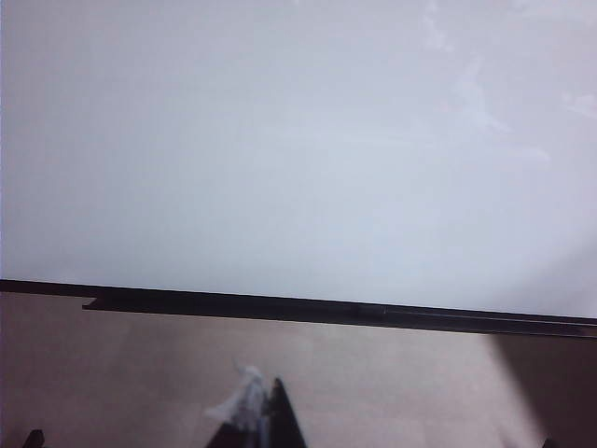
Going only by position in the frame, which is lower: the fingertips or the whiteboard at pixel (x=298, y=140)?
The fingertips
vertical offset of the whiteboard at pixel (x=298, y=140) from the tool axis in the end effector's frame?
Down by 5.3 cm
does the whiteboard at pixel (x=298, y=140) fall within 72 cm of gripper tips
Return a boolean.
True
